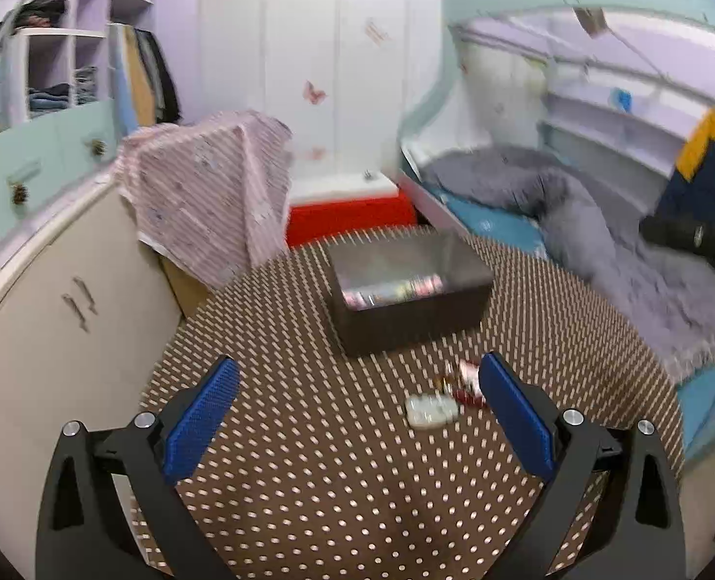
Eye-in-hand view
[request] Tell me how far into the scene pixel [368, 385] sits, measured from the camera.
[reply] That's 0.25 meters.
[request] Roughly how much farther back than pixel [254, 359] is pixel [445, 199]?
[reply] My estimate is 1.01 meters.
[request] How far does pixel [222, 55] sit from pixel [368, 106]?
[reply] About 0.87 meters, straight-line.
